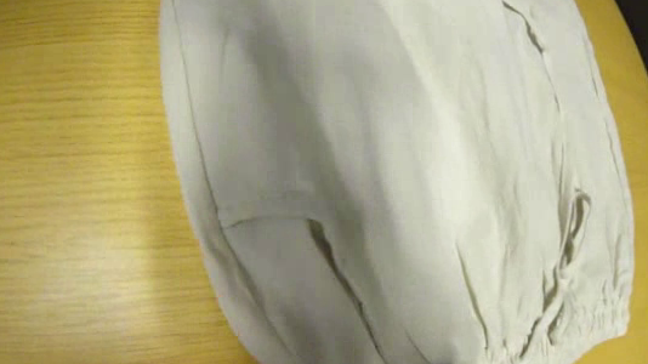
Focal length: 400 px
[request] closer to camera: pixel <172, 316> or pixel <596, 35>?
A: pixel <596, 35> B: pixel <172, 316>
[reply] B
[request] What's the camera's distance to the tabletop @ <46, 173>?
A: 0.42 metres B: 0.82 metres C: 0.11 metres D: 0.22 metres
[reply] C
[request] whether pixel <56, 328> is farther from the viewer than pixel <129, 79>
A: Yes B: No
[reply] B
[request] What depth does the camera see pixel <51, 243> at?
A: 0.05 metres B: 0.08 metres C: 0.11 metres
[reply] C
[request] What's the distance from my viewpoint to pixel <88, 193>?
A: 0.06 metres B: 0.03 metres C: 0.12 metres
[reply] C
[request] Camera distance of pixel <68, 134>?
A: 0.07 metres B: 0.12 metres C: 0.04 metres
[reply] B
